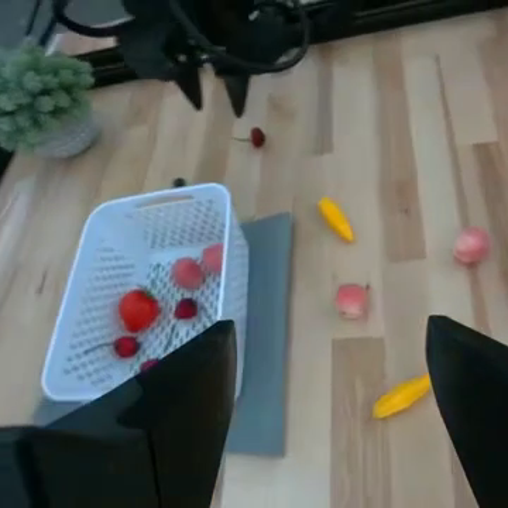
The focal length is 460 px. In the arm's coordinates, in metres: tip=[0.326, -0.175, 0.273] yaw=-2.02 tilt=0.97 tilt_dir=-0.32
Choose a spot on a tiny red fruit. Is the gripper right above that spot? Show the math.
Tiny red fruit: at (186, 308)
Where the gripper would land: (376, 498)
Offset right in the picture ≈ -0.160 m
Offset up in the picture ≈ 0.165 m
Picture right, in the arm's axes = (cos(yaw), sin(yaw)) = (cos(-2.02), sin(-2.02)) = (-0.434, -0.901)
Picture up, in the arm's axes = (-sin(yaw), cos(yaw)) = (0.901, -0.434)
Move = offset right · picture right + offset up · picture up = -0.160 · (-0.434, -0.901) + 0.165 · (0.901, -0.434) = (0.218, 0.073) m
New position = tip + move = (0.326, -0.175) + (0.218, 0.073) = (0.544, -0.102) m
Distance to move = √(0.218² + 0.073²) = 0.230 m
Lined up (within 0.02 m)? 0.230 ≥ 0.02, so no
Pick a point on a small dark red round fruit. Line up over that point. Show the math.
Small dark red round fruit: at (127, 346)
Where the gripper would land: (376, 498)
Offset right in the picture ≈ -0.218 m
Offset up in the picture ≈ 0.132 m
Picture right, in the arm's axes = (cos(yaw), sin(yaw)) = (cos(-2.02), sin(-2.02)) = (-0.434, -0.901)
Picture up, in the arm's axes = (-sin(yaw), cos(yaw)) = (0.901, -0.434)
Move = offset right · picture right + offset up · picture up = -0.218 · (-0.434, -0.901) + 0.132 · (0.901, -0.434) = (0.214, 0.139) m
New position = tip + move = (0.326, -0.175) + (0.214, 0.139) = (0.540, -0.036) m
Distance to move = √(0.214² + 0.139²) = 0.255 m
Lined up to begin with (within 0.02 m)? 0.255 ≥ 0.02, so no
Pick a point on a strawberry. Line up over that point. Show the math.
Strawberry: at (138, 308)
Where the gripper would land: (376, 498)
Offset right in the picture ≈ -0.206 m
Offset up in the picture ≈ 0.165 m
Picture right, in the arm's axes = (cos(yaw), sin(yaw)) = (cos(-2.02), sin(-2.02)) = (-0.434, -0.901)
Picture up, in the arm's axes = (-sin(yaw), cos(yaw)) = (0.901, -0.434)
Move = offset right · picture right + offset up · picture up = -0.206 · (-0.434, -0.901) + 0.165 · (0.901, -0.434) = (0.238, 0.114) m
New position = tip + move = (0.326, -0.175) + (0.238, 0.114) = (0.564, -0.061) m
Distance to move = √(0.238² + 0.114²) = 0.264 m
Lined up to begin with (within 0.02 m)? 0.264 ≥ 0.02, so no
